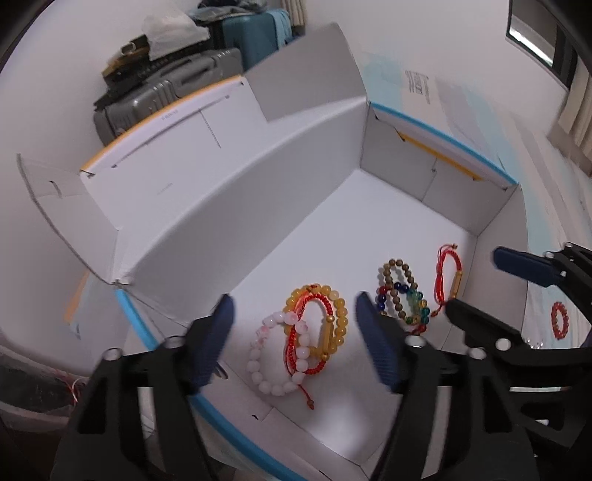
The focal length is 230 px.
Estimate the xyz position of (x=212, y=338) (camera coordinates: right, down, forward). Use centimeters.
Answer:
(-3.3, 3.9, 8.3)

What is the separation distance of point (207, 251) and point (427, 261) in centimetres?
24.5

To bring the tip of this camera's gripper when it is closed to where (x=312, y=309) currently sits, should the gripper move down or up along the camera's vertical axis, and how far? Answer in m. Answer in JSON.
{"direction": "down", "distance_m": 0.031}

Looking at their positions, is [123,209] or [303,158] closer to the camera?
[303,158]

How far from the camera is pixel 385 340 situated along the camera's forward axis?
76 millimetres

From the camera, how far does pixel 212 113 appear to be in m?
0.333

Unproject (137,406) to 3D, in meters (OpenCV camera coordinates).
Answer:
(-0.059, 0.061, 0.053)

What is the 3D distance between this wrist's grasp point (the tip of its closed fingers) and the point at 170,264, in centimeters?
9.3

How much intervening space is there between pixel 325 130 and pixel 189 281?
7.78 inches

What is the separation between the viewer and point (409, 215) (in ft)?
0.937

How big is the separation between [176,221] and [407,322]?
0.224 meters

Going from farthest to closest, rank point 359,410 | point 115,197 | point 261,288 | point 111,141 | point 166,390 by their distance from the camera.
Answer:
point 111,141
point 115,197
point 261,288
point 359,410
point 166,390

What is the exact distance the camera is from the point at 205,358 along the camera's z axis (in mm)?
73

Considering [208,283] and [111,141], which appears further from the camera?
[111,141]

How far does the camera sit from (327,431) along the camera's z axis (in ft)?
0.502

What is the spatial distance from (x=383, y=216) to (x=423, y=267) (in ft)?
0.286

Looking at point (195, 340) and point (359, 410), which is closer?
point (195, 340)

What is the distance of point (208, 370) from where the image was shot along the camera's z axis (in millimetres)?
75

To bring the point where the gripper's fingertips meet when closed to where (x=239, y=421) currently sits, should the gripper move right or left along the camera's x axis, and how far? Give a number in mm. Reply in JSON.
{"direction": "left", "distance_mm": 28}

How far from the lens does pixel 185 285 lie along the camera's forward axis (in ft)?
0.563

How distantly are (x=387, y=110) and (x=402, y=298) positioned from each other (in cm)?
23.1

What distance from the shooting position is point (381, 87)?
222 mm

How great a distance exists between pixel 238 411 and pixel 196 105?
1.351 ft

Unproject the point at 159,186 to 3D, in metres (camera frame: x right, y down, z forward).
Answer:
(-0.212, -0.090, 0.306)

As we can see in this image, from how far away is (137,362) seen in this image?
0.215 feet

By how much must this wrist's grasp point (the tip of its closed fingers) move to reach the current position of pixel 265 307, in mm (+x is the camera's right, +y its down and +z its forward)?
(-29, 31, 96)

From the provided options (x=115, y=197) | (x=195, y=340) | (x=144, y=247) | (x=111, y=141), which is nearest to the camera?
(x=195, y=340)
